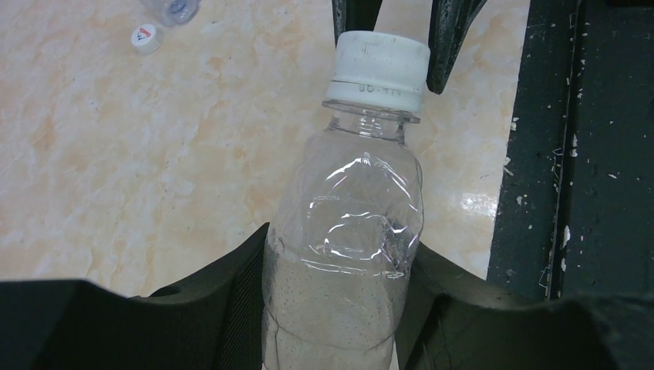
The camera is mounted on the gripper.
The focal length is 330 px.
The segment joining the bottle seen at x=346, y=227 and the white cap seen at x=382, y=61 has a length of 5cm.
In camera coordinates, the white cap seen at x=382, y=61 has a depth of 9cm.
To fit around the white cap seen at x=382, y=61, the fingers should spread 3cm.
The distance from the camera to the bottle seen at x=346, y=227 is 9cm.
